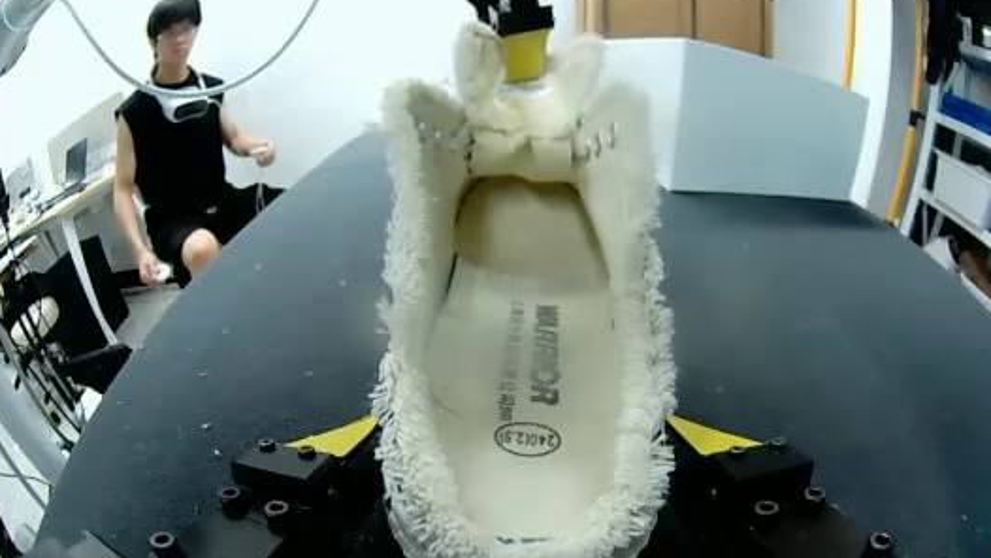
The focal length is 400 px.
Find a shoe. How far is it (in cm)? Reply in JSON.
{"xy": [526, 391], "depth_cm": 11.4}
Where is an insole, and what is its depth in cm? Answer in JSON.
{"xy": [520, 353], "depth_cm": 12.6}
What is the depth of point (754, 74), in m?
0.288
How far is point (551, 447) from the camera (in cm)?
9.8
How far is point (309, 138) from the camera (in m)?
1.360
